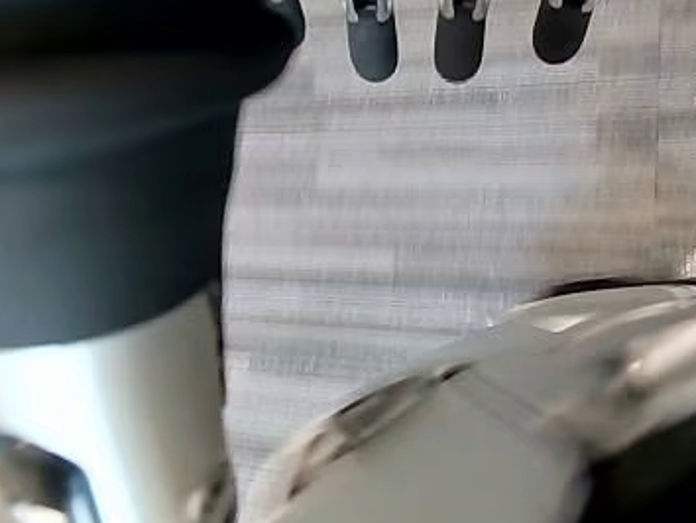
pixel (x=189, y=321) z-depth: 67 mm
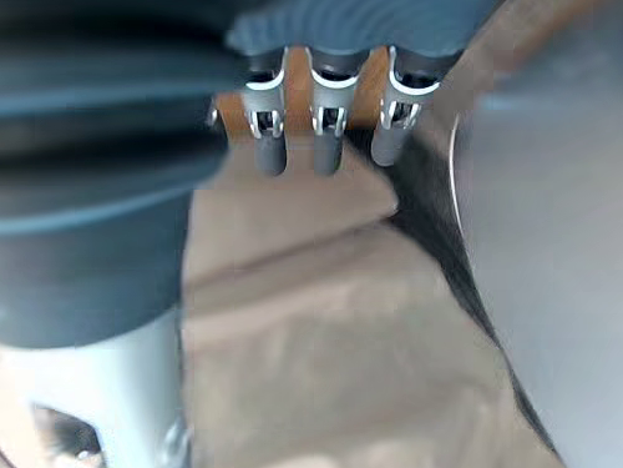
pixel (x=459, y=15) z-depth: 81 mm
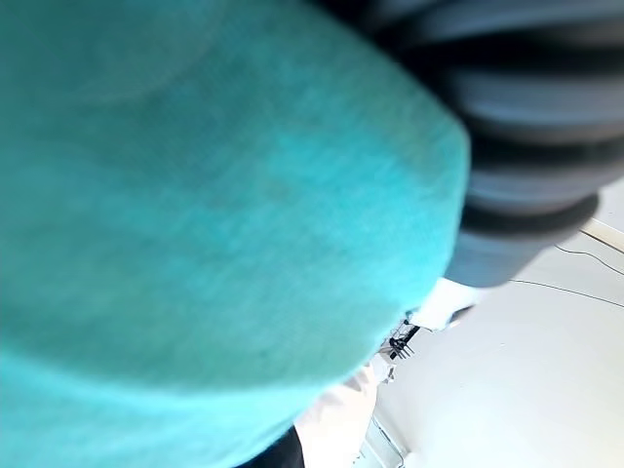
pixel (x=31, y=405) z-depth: 46 mm
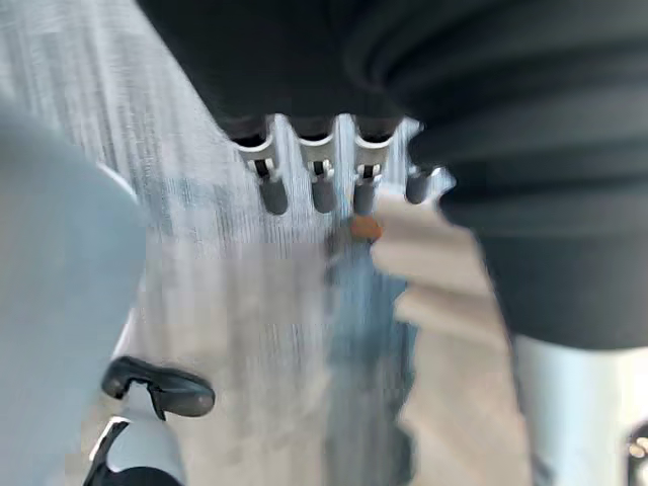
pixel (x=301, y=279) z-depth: 663 mm
